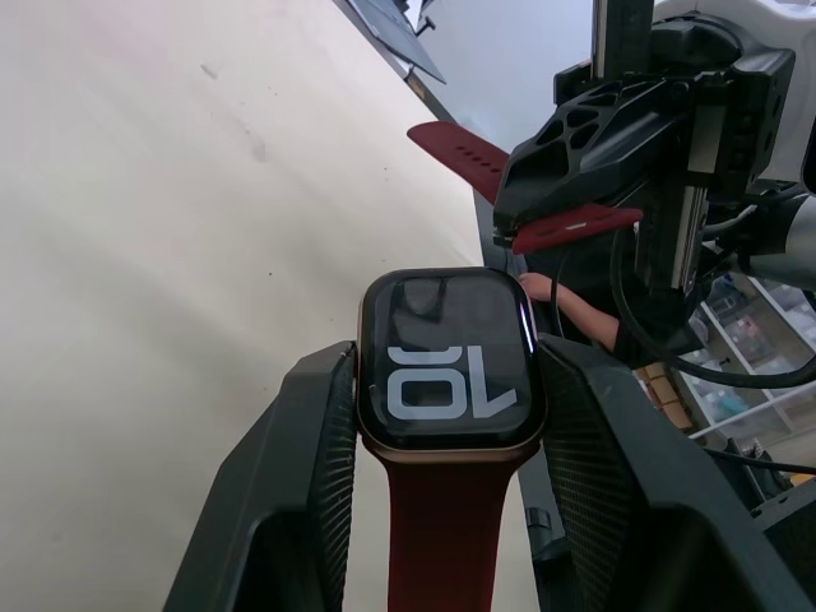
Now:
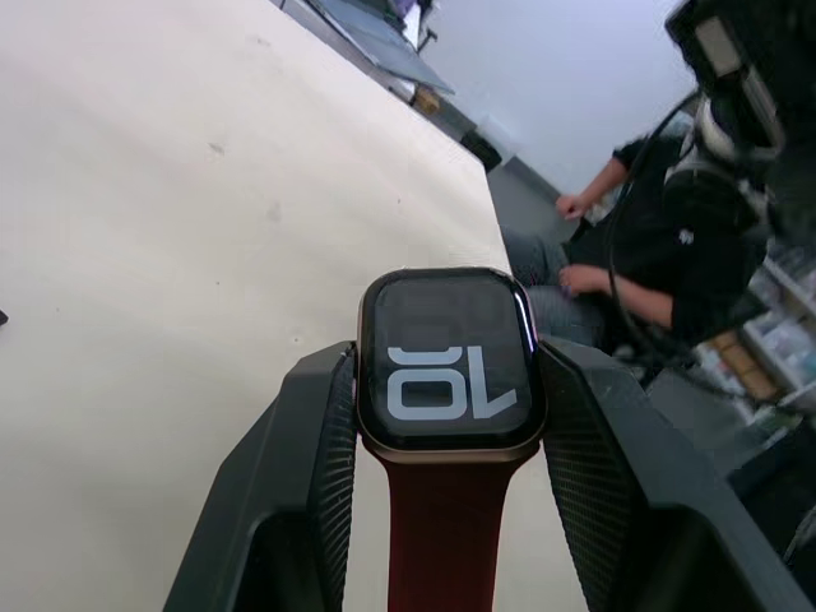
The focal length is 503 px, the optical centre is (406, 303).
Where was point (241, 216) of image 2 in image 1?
[227, 147]
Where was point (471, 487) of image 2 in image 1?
on the gripper
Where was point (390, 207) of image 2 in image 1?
[377, 174]
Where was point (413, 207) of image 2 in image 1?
[398, 180]
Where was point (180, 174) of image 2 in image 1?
[167, 88]
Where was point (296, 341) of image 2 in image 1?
[270, 286]
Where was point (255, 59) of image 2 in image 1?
out of view
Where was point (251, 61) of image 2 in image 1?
out of view
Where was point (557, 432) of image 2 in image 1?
on the gripper
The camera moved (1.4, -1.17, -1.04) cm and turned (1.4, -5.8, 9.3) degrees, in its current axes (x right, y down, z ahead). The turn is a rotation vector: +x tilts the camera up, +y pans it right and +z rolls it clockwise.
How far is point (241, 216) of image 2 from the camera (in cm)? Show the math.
In image 1: (227, 147)
Lens distortion: small
With the camera's turn undone = (227, 147) rotated by (-1.4, 5.8, -9.3) degrees = (263, 191)
Disparity in y = 191 - 216 = -25 px
Pixels from centre = 191 - 303 = -112 px
Depth = (focal length * move down - pixels from centre * move ahead) / disparity = (503 * (-1.17) - (-112) * (-1.04)) / (-25) = (-588.51 - 116.48) / (-25) = -704.99 / (-25) = 28.2 cm
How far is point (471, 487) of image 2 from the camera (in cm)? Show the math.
In image 1: it moves with the camera, so can't triangulate
Depth ~ 8.9 cm
